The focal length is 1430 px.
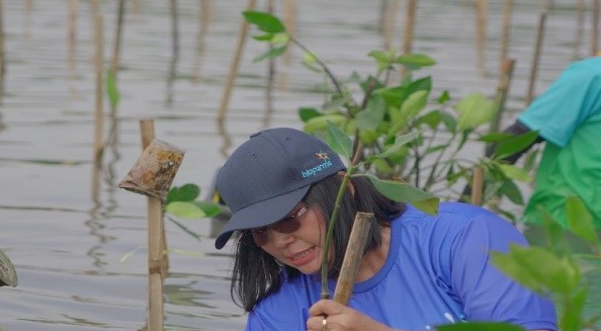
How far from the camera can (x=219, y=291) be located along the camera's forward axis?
7.20 m

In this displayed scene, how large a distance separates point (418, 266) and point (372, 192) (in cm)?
27

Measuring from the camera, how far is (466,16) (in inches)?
722

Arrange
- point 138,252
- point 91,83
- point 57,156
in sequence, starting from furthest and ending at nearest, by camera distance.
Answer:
point 91,83 → point 57,156 → point 138,252

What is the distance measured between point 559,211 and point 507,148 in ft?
3.59

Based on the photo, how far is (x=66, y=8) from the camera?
17454 millimetres

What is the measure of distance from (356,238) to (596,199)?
3.80 metres

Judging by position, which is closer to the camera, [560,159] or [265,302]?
[265,302]

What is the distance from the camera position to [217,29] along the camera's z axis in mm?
16396

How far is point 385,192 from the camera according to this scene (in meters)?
4.13

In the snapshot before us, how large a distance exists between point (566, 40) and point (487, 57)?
179 centimetres

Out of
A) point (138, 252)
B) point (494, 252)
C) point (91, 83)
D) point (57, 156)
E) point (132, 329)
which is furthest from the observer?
point (91, 83)

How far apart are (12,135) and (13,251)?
3179 mm

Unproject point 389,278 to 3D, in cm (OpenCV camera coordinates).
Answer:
(27, 35, 440)

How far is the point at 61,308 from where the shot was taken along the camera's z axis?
6.78 metres

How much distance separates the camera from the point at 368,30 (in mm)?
16665

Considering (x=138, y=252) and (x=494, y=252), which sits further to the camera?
(x=138, y=252)

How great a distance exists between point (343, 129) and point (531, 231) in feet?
3.94

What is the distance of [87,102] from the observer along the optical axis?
1216 centimetres

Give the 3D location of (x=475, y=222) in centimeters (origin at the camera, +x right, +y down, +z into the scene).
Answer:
(54, 17, 441)

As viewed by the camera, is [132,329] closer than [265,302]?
No

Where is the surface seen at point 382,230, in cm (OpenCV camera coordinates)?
(26, 20, 448)

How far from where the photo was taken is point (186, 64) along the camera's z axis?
14.3 metres
